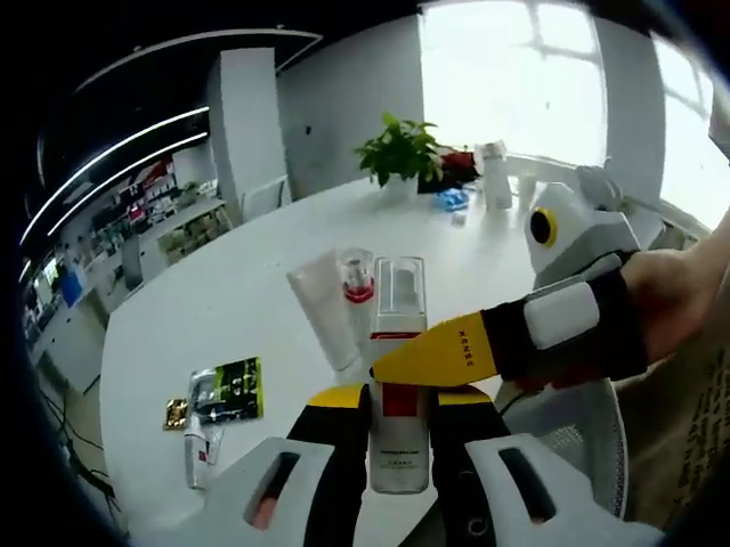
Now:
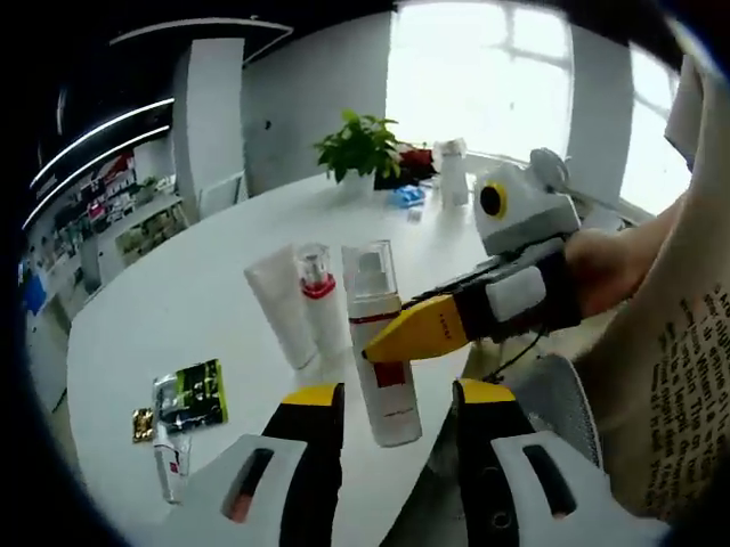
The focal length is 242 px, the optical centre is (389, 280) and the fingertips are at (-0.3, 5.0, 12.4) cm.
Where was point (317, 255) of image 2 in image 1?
[360, 260]
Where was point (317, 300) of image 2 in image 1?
[360, 304]
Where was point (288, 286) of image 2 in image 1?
[330, 290]
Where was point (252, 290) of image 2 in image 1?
[294, 293]
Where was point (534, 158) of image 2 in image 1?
[582, 177]
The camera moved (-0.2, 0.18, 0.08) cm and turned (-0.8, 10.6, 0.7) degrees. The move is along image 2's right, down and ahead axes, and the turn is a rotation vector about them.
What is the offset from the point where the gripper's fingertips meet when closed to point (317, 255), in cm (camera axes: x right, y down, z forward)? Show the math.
Same point in image 1: (360, 260)
Lens distortion: small
With the camera's turn undone = (360, 260) rotated by (0.8, -10.6, -0.7) degrees = (313, 256)
Parallax in x = 313 - 317 = -4 px, too small to triangulate
Depth by eye ≈ 25.2 cm
Right of the camera ≈ -7.7 cm
Down from the camera ≈ -2.6 cm
Offset = (right, down, depth) - fingertips = (-7.7, -2.6, 25.2) - (-0.3, 5.0, 12.4) = (-7.4, -7.6, 12.8) cm
Is that point where the fingertips would close? no
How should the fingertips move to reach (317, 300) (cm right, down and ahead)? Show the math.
Same point in image 1: (360, 304)
Lens distortion: small
With the camera's turn undone = (360, 304) rotated by (0.8, -10.6, -0.7) degrees = (313, 302)
Parallax in x = 313 - 317 = -4 px, too small to triangulate
Depth by eye ≈ 26.2 cm
Right of the camera ≈ -8.0 cm
Down from the camera ≈ 2.3 cm
Offset = (right, down, depth) - fingertips = (-8.0, 2.3, 26.2) - (-0.3, 5.0, 12.4) = (-7.7, -2.7, 13.8) cm
Is that point where the fingertips would close? no
